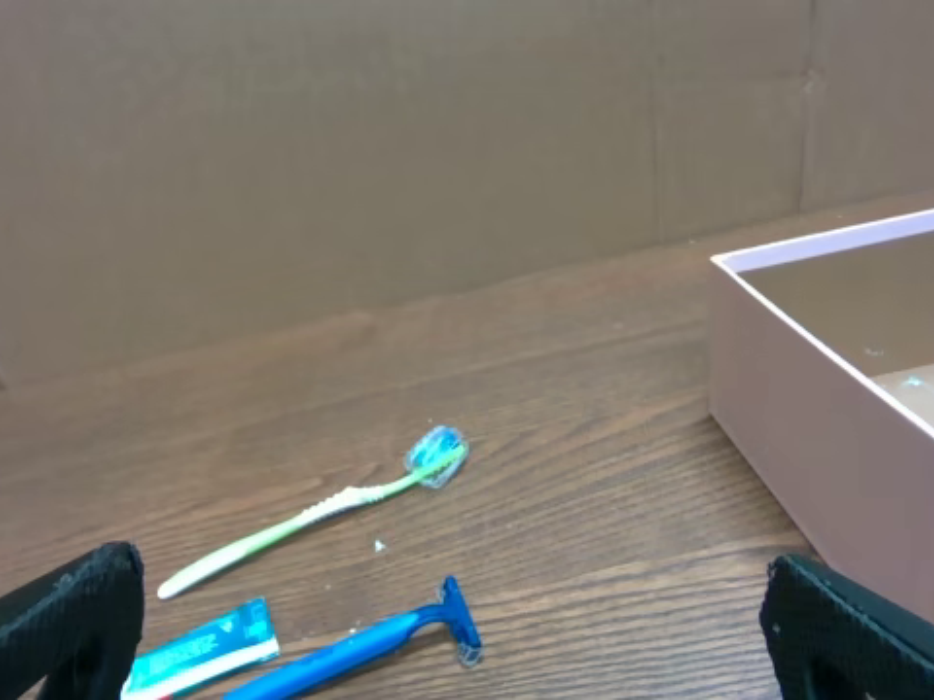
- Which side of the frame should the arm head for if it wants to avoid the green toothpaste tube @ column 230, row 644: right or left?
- Right.
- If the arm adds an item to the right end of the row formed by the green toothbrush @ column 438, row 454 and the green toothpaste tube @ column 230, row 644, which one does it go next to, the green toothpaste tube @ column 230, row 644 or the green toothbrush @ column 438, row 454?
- The green toothbrush.
